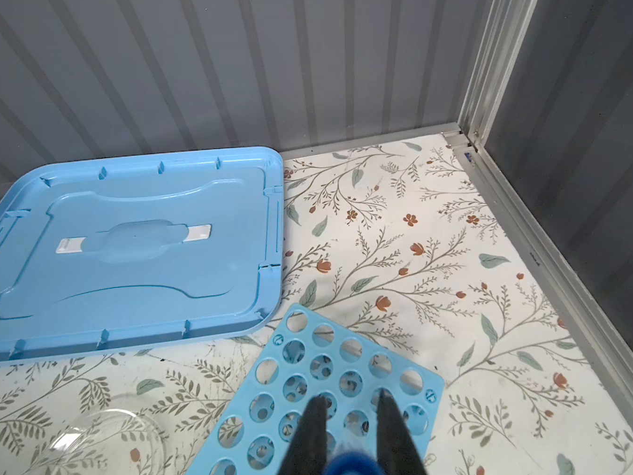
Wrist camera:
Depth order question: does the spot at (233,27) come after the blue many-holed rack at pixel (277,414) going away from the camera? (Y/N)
Y
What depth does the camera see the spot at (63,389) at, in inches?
~12.0 inches
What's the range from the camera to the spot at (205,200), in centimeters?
~41.1 centimeters
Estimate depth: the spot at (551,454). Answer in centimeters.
~22.6 centimeters
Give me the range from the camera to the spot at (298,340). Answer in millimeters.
~244 millimeters
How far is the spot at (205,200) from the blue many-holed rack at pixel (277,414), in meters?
~0.271 meters
